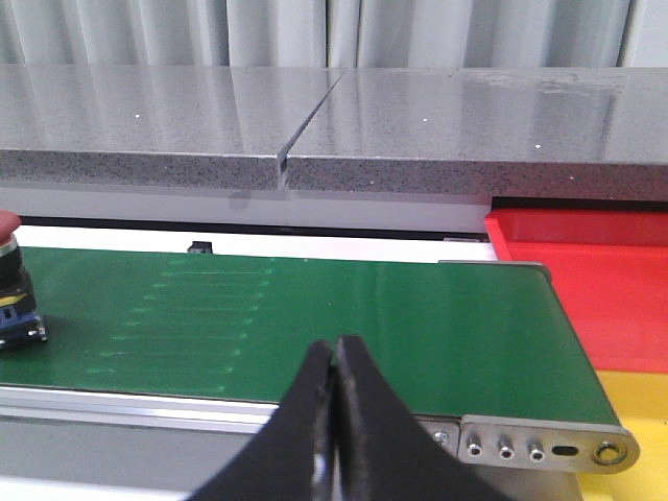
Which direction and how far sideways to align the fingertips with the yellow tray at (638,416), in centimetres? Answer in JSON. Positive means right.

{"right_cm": 19.2}

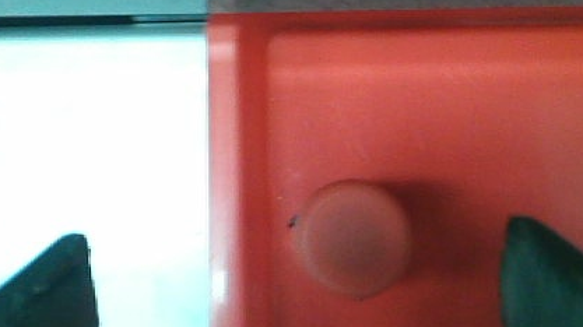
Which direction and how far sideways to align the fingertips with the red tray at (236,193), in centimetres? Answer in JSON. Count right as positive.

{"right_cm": -2.5}

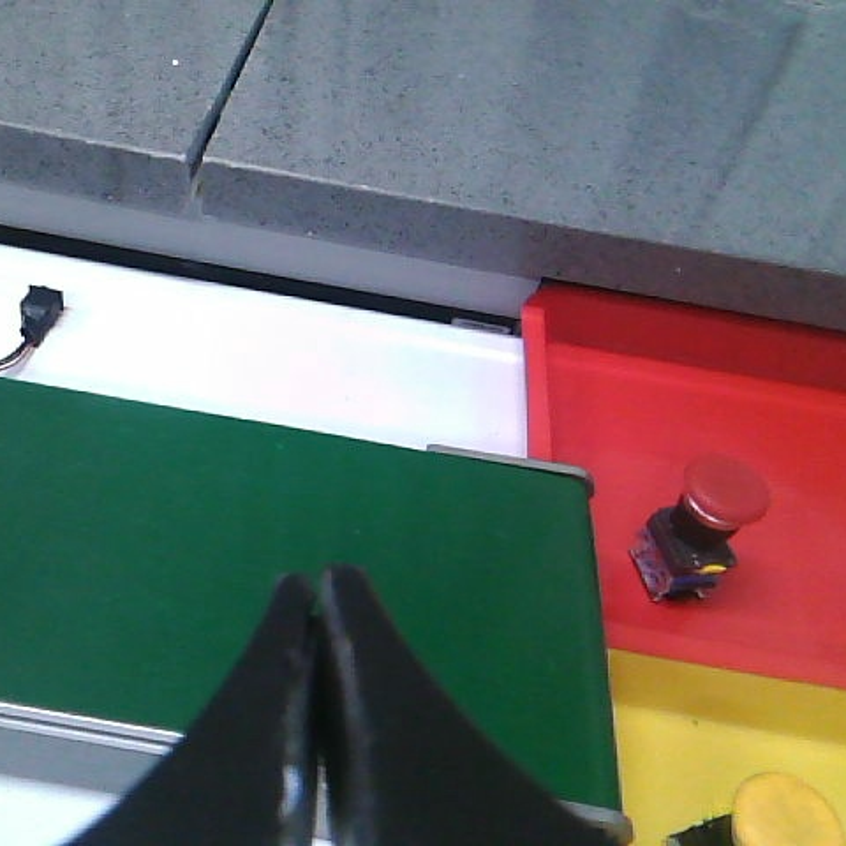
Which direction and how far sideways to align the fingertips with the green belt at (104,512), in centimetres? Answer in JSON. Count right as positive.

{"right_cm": -9.0}

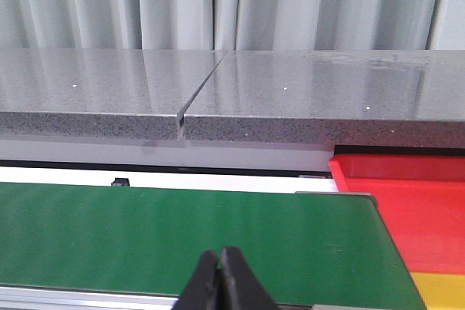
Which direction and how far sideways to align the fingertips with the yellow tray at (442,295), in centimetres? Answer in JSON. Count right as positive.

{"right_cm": 19.1}

